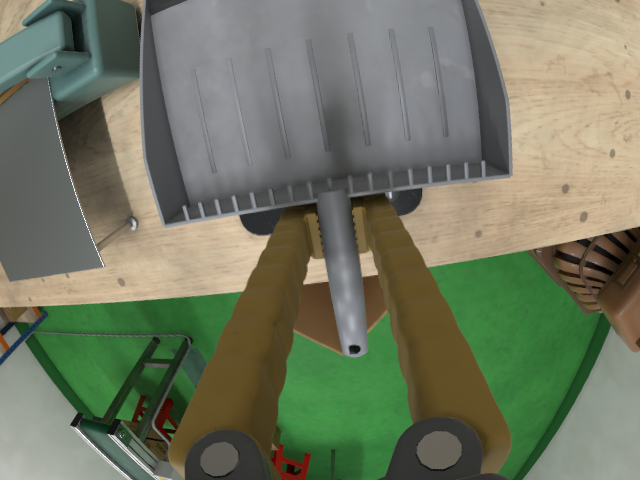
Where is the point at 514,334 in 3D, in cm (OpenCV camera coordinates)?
(108.6, 52.8, 148.6)

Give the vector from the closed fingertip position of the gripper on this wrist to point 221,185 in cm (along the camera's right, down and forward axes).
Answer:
(-9.1, -2.5, 0.8)

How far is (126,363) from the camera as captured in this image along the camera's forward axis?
1752 millimetres

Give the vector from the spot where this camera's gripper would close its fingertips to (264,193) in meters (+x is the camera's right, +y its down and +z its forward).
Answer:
(-0.055, -0.017, 0.002)

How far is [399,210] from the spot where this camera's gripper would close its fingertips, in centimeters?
7.5

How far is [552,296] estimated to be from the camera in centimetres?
137.6

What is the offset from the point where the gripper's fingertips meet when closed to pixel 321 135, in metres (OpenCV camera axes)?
(-0.012, -0.058, -0.011)

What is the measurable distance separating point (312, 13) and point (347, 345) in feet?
0.799

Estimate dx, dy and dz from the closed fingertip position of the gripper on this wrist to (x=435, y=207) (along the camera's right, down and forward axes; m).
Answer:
(0.099, -0.014, 0.061)

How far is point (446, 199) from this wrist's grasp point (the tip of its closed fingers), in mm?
126

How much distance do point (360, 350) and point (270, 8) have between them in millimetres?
263

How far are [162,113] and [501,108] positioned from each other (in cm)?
24.4

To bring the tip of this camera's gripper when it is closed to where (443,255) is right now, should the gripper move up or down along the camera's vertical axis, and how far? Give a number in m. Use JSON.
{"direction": "down", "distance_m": 0.034}

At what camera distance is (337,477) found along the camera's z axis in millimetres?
2247

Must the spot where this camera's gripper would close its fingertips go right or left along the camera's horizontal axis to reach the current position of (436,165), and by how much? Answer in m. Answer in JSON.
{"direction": "right", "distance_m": 0.076}

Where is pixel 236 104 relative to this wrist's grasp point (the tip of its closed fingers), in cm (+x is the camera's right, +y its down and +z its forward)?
(-7.5, -8.2, -1.9)

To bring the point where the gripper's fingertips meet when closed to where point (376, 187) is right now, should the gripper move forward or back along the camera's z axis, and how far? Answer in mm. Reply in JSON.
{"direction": "back", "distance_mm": 38}

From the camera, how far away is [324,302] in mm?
1203

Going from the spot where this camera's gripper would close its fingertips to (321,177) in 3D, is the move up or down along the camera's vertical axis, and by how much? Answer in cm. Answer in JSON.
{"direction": "up", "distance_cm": 2.9}

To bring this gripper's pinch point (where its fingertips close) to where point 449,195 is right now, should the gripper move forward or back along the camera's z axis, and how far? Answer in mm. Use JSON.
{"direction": "forward", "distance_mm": 55}
